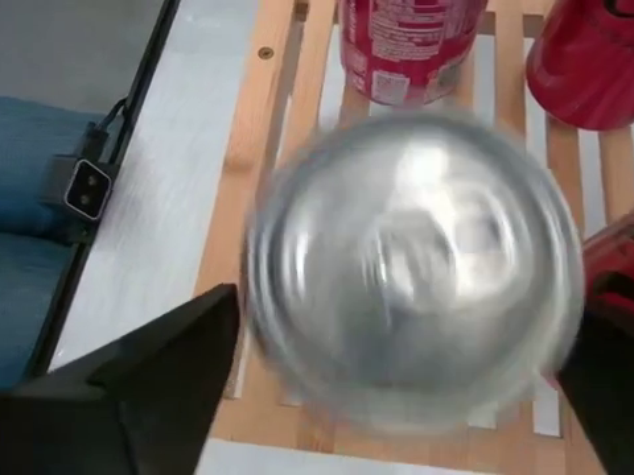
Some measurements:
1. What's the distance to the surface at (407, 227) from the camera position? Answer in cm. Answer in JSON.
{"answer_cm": 8.9}
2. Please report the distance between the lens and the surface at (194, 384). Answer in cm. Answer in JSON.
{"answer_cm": 8.2}
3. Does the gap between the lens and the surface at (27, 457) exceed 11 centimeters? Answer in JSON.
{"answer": false}
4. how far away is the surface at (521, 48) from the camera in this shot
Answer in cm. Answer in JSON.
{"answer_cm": 22.0}
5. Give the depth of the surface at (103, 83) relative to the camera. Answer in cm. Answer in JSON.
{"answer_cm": 127.3}
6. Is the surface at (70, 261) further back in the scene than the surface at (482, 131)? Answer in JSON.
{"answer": true}
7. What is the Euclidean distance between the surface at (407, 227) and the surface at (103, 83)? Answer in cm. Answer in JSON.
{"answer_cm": 141.3}
